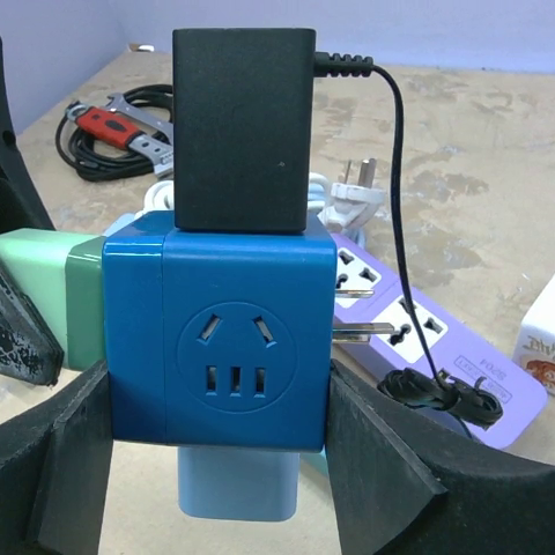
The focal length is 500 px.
the black adapter at (243, 68) z distance from camera: 120 mm
the black adapter at (243, 68) width (real): 33 mm
the blue cube socket at (219, 297) distance to camera: 123 mm
length (the black adapter at (243, 68)): 48 mm
width across the blue cube socket at (219, 297): 56 mm
